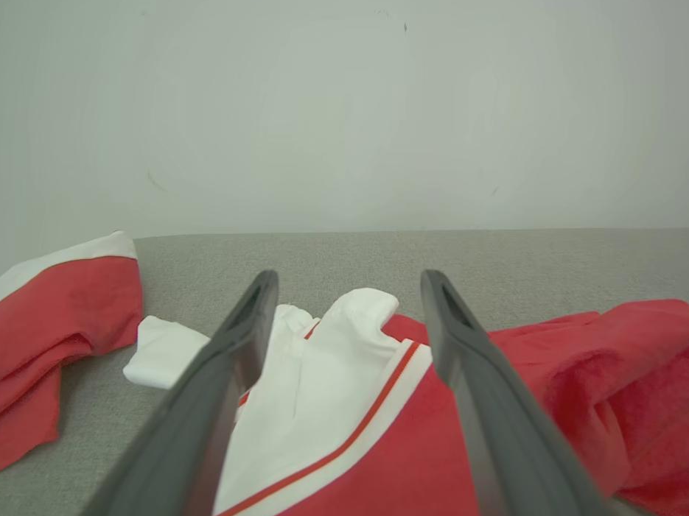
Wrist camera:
Report the depth value at the spot at [335, 225]. Answer in centimetres. Digits only.
60.9
Camera distance of the red bulk near [610, 389] (centimetres)? Digits only.
14.2
If I'm looking through this camera, how far away is the spot at [127, 43] (centimetres)? Digits only.
46.2
the depth at the spot at [246, 341] (centimetres)? Digits only.
8.3
need distance the spot at [153, 475] to the red bulk near [610, 389]
Answer in centimetres. Digits only.
16.2
how far is it the spot at [335, 225] to the spot at [258, 495]
Answer in centimetres. Digits only.
46.7
What's the front-to-back distance from the spot at [153, 475] to the spot at [434, 87], relative to the camera (centimetres)? Digits only.
45.9
How long would a straight line from the spot at [434, 87] to the spot at [73, 129] be (centimetres)? Digits only.
53.4
